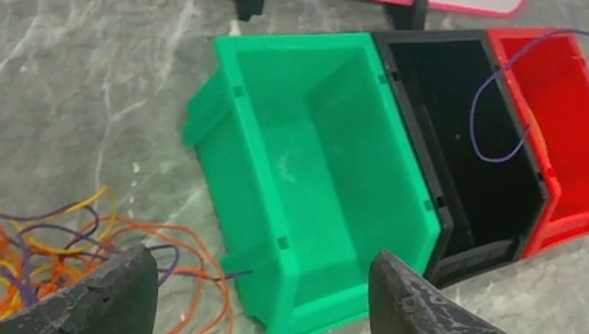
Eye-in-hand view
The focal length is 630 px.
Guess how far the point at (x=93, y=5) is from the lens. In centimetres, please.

41.8

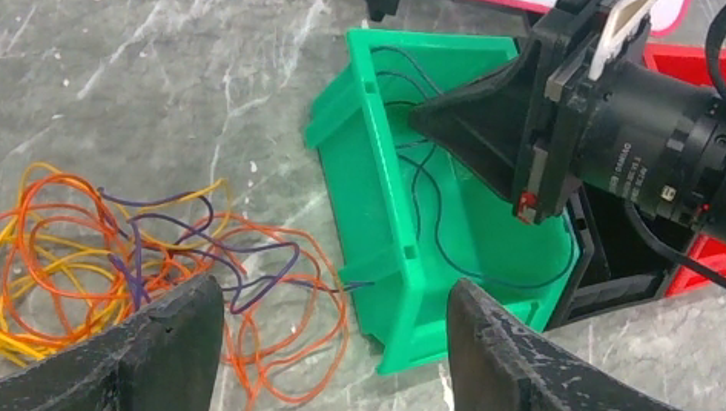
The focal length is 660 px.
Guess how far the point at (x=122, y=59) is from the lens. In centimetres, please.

37.3

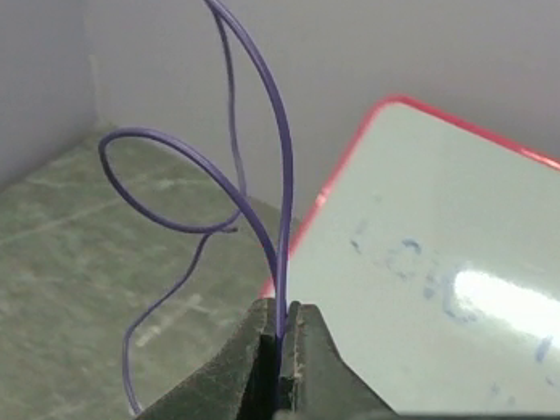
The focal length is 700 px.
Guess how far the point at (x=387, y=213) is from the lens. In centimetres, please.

54.3

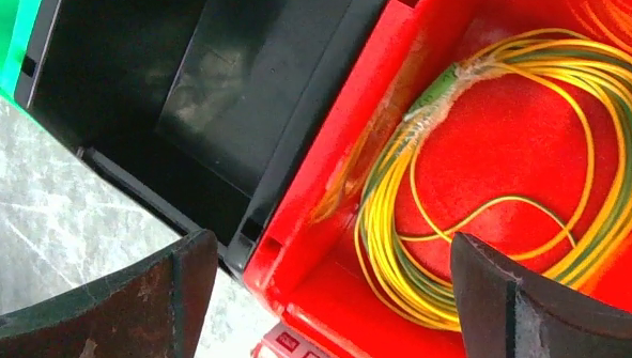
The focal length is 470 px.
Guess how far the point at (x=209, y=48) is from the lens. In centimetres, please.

24.7

